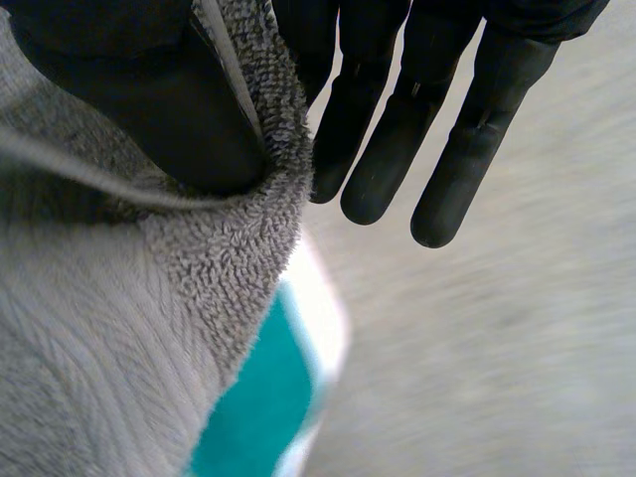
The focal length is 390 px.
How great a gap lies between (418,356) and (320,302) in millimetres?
204

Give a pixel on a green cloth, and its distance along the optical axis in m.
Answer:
(259, 407), 0.324 m

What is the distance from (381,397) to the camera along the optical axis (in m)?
0.736

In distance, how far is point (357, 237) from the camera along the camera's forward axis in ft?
2.132

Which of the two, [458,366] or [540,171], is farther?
[458,366]

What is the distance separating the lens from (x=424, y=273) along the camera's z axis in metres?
0.635

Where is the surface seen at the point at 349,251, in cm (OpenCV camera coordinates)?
(5.9, 2.8, 66.3)

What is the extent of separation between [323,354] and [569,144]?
44.9cm

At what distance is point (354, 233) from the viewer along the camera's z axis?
0.649m

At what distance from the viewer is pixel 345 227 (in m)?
0.650

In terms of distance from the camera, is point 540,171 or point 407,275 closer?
point 540,171

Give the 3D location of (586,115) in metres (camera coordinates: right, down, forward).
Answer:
(0.354, -0.155, 0.503)

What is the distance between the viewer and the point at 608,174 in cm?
51.6

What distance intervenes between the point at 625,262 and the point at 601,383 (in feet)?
0.663

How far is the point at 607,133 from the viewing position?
0.503 meters

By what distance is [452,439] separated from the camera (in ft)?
2.356

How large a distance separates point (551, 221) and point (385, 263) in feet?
0.819
